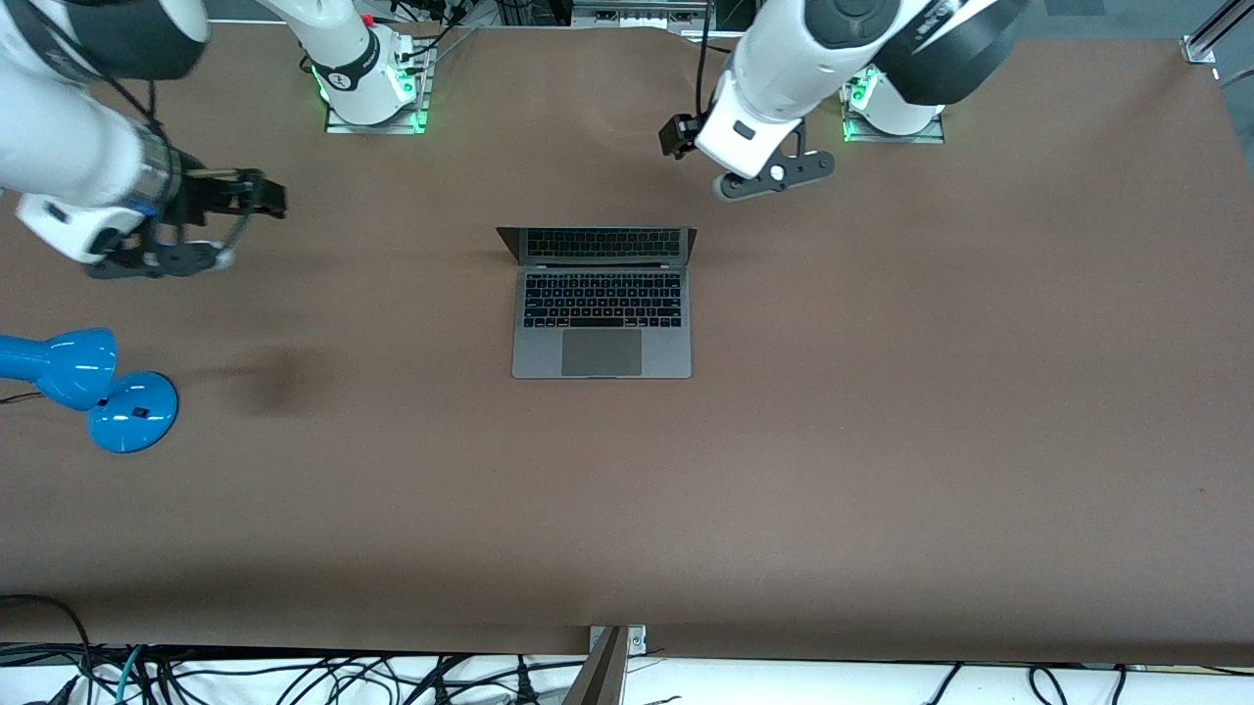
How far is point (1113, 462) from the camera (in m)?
1.049
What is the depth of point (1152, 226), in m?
1.188
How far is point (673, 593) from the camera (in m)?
0.983
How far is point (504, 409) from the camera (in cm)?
107.1
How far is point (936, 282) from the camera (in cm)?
114.5
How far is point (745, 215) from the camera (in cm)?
119.1
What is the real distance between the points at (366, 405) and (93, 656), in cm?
53.1
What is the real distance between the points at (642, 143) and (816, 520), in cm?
75.3
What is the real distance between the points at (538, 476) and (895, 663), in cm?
61.2
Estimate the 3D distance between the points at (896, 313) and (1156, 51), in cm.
84.9
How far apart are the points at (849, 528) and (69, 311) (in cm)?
139.1
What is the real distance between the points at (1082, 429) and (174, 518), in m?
1.486
